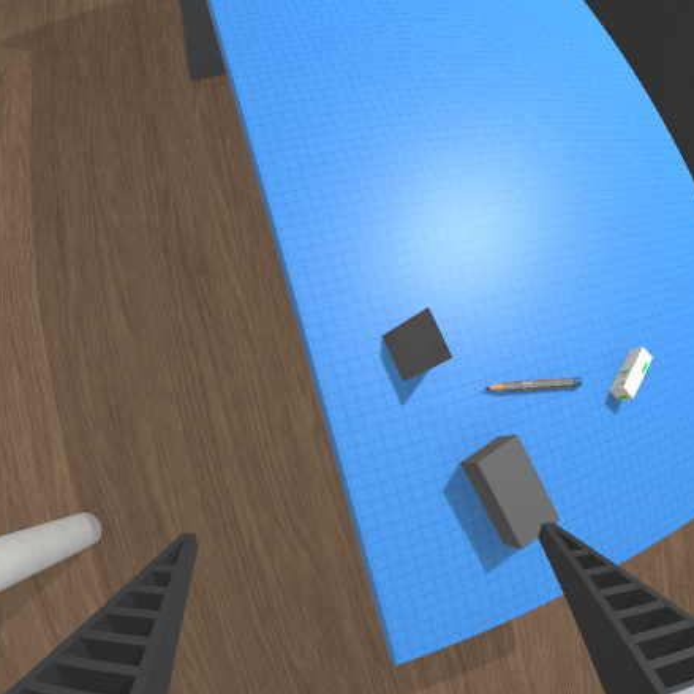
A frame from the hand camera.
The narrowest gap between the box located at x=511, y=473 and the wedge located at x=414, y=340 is 9.0 centimetres.
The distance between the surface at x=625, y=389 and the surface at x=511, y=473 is 17.5 centimetres.
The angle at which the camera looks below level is 74 deg.
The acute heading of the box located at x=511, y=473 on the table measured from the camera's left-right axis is 59 deg.
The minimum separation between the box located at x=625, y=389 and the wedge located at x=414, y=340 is 21.6 centimetres.
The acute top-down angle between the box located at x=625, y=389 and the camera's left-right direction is 51 deg.
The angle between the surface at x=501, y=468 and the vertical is 90 deg.
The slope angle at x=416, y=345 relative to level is 63 deg.
